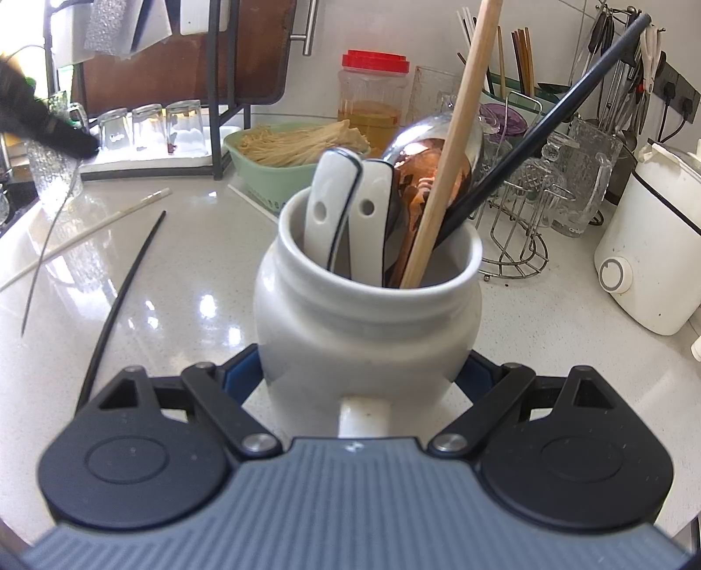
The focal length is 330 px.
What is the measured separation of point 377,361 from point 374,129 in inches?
15.26

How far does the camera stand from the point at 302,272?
3.10 inches

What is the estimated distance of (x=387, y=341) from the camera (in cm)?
8.1

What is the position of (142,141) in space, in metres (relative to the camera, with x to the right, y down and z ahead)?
(-0.322, -0.199, 0.386)

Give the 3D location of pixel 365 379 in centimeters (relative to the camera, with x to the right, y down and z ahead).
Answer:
(0.3, 2.8, 8.4)

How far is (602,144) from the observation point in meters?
0.294

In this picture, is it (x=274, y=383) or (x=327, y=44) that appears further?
(x=327, y=44)

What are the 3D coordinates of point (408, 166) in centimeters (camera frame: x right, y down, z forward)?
(1.8, -3.7, 10.7)

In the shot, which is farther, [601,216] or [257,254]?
[601,216]

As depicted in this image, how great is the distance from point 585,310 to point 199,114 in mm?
533

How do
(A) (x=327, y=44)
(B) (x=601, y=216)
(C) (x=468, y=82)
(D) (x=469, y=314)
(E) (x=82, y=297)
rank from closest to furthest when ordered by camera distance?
(C) (x=468, y=82) → (D) (x=469, y=314) → (E) (x=82, y=297) → (A) (x=327, y=44) → (B) (x=601, y=216)

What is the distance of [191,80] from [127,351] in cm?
38.9

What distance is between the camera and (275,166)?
0.304 m

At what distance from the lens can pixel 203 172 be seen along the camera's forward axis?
37.2 centimetres

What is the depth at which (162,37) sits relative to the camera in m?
0.268

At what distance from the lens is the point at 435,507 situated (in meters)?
0.040

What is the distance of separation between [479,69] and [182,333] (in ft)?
0.742

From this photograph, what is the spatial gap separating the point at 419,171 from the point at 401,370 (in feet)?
0.212

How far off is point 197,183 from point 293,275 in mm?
357

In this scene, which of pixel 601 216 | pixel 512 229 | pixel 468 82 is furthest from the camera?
pixel 601 216

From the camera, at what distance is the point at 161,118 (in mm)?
368

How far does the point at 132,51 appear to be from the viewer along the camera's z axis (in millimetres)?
267

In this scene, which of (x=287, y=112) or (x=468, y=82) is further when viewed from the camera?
(x=287, y=112)
